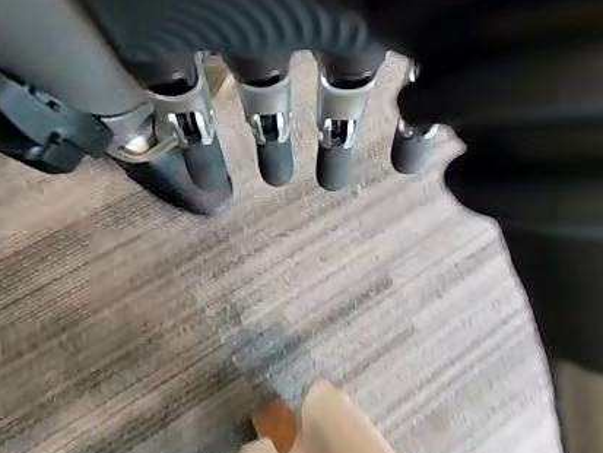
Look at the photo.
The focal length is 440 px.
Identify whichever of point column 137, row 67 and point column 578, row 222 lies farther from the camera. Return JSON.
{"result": "point column 137, row 67"}
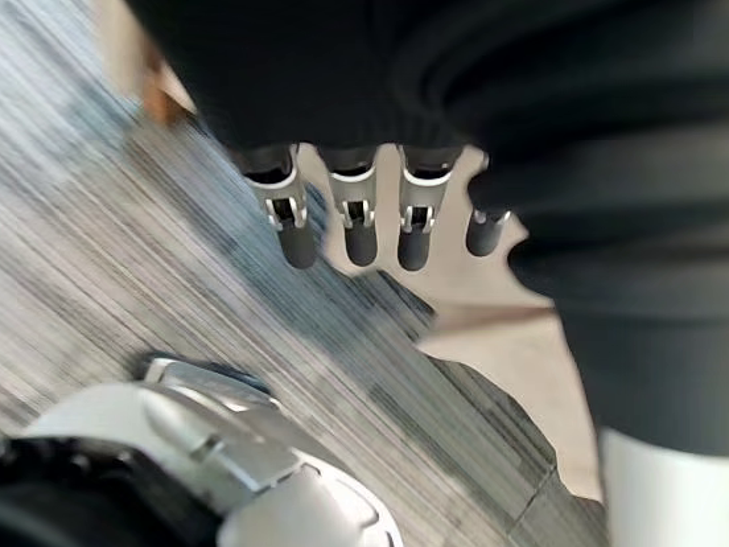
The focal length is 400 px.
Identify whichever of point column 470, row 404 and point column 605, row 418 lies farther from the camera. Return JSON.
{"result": "point column 470, row 404"}
